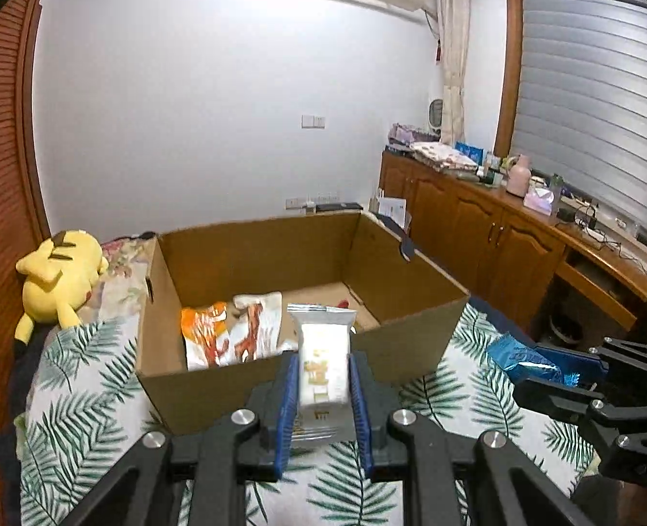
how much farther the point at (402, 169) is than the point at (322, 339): 1910 mm
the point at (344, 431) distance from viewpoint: 115 mm
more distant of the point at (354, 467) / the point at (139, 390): the point at (139, 390)
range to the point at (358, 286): 461 mm
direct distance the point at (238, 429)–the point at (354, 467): 221 mm
